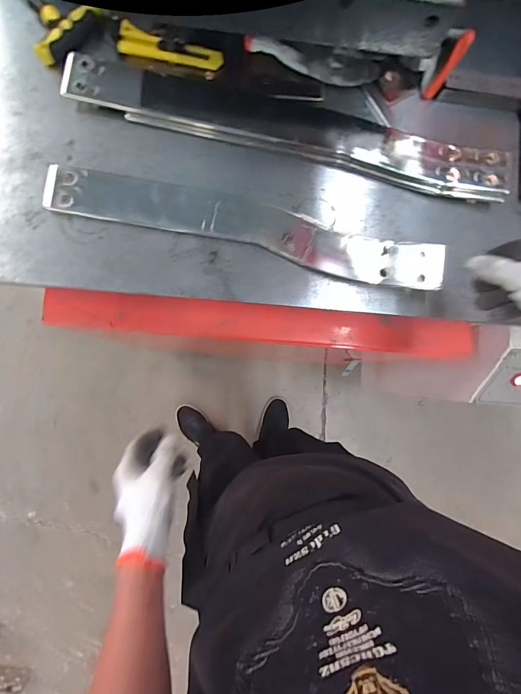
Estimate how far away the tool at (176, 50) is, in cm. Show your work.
Edges: (118, 31), (222, 67)
True size parallel to the image plane ≈ 14.3 cm
Size in the image = sqrt((222 - 118)^2 + (67 - 31)^2) = 110 px
Focal length ≈ 360 px
Distance from the camera = focal length * true size / size in the image = 360 * 14.3 / 110 = 46.8 cm
